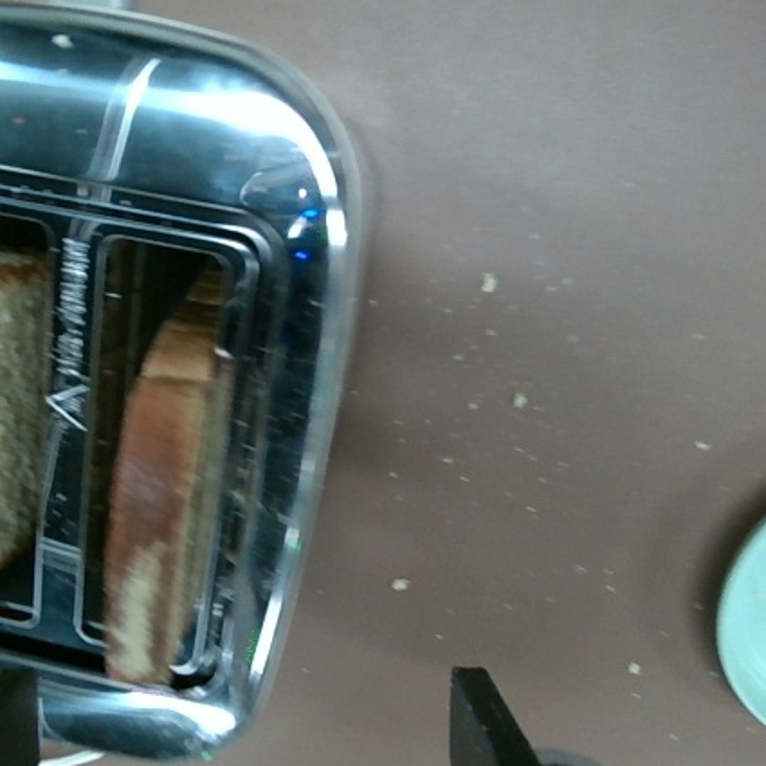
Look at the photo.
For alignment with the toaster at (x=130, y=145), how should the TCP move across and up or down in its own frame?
left: 1.3 in / up: 5.2 in
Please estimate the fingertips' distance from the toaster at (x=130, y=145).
roughly 5.5 in
